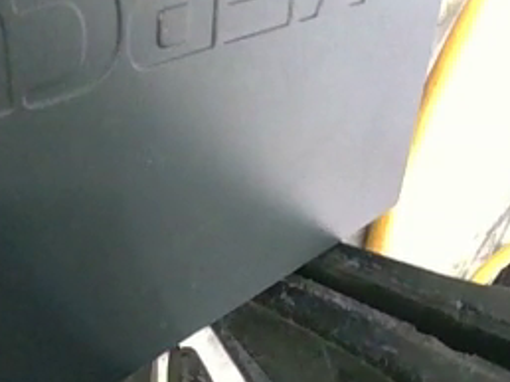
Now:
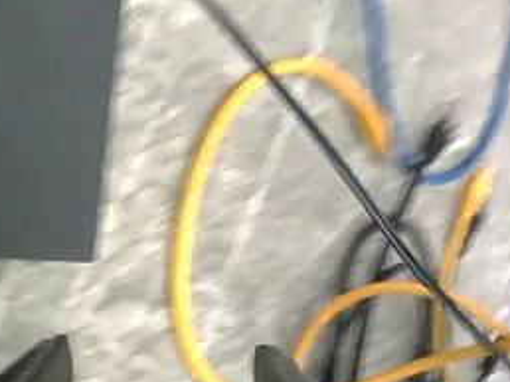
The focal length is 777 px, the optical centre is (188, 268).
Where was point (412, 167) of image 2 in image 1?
out of view
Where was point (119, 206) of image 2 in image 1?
hidden
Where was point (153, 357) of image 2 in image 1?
hidden
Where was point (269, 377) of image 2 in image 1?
on the gripper
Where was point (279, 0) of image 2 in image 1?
out of view
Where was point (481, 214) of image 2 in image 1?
out of view
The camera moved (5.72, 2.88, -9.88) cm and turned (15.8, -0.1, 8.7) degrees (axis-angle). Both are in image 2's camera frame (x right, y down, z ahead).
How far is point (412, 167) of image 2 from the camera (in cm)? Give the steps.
In image 1: out of view, so can't triangulate
Depth ≈ 44.6 cm
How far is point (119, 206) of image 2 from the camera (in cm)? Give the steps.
In image 1: hidden, so can't triangulate
Depth ≈ 27.5 cm
